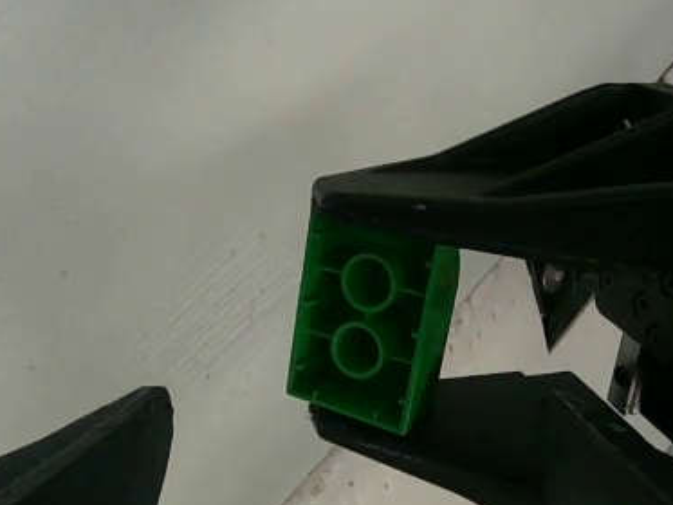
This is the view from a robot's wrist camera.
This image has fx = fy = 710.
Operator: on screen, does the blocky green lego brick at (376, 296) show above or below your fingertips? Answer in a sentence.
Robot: In the picture, the blocky green lego brick at (376, 296) is above the fingertips.
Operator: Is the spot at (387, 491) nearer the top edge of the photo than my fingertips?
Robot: No.
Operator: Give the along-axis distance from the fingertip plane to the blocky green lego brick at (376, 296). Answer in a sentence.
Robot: Along the tool axis, the blocky green lego brick at (376, 296) sits beyond the tool tip by 0.9 inches.
